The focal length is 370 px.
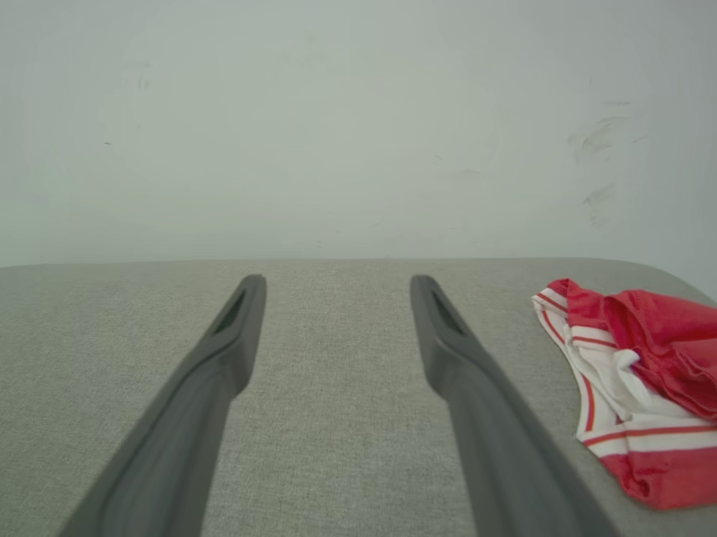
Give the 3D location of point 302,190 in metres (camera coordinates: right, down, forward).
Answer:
(-0.103, -0.143, 0.655)

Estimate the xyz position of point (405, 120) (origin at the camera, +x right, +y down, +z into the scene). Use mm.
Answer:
(74, -240, 590)

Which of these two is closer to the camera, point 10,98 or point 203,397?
point 203,397

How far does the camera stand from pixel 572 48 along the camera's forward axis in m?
0.528

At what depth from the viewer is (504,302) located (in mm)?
372

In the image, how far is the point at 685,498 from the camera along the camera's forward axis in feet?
0.642

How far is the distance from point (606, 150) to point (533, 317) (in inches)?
15.77

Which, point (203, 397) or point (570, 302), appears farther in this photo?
point (570, 302)

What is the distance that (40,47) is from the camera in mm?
577

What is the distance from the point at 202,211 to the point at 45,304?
327 mm

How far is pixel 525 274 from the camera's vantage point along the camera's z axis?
0.432 metres

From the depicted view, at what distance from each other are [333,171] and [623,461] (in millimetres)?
544

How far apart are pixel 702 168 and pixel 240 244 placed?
0.794 m

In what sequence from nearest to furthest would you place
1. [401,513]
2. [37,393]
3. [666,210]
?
[401,513], [37,393], [666,210]

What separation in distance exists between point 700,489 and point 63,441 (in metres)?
0.394

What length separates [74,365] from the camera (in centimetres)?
30.4

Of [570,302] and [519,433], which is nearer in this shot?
[519,433]

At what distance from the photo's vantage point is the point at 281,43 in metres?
0.554

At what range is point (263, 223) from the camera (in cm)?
68.9

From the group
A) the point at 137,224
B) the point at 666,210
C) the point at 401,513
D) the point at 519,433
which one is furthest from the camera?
the point at 137,224

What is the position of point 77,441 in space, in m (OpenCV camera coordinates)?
(-0.196, 0.121, 0.237)

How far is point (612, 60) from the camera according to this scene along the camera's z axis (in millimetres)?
530

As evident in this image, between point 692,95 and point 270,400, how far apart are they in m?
0.714
